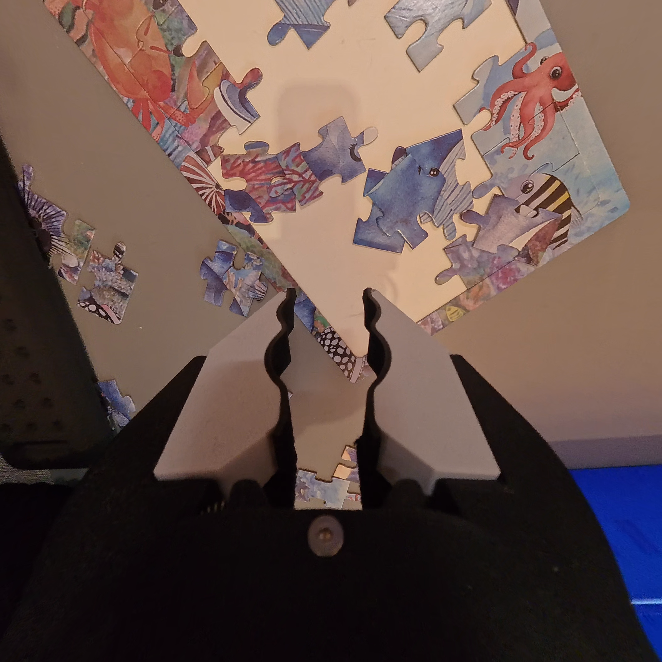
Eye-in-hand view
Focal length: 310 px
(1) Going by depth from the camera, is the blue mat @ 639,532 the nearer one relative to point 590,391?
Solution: yes
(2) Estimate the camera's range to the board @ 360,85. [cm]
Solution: It's about 17.9 centimetres away.
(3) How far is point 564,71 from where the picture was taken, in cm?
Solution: Looks like 17.2 centimetres.
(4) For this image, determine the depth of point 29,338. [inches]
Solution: Somewhere near 8.7 inches.
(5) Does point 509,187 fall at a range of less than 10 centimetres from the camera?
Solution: no
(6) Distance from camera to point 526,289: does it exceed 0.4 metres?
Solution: no
